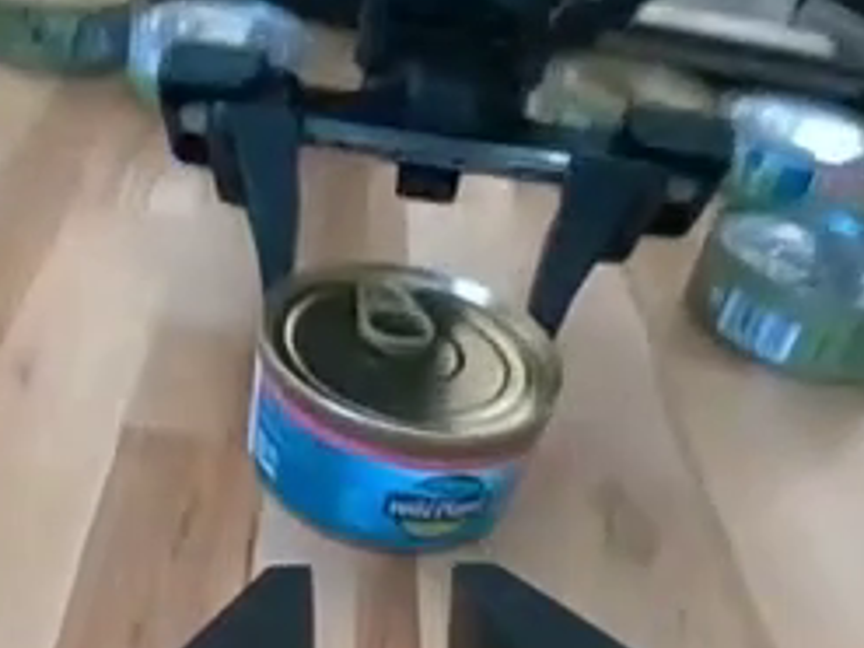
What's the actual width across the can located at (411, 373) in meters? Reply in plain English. The real-world width of the can located at (411, 373) is close to 0.073 metres.
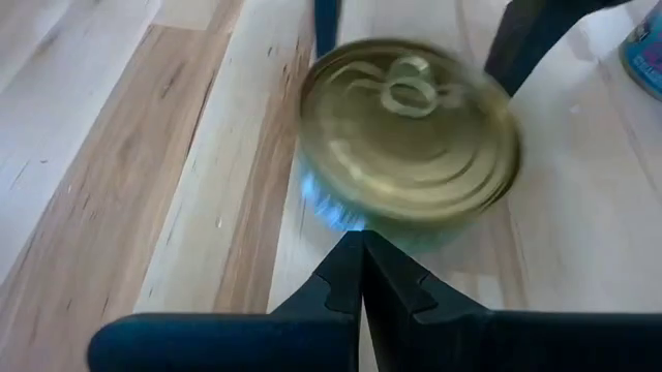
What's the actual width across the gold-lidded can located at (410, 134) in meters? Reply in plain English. The real-world width of the gold-lidded can located at (410, 134) is close to 0.073 metres.
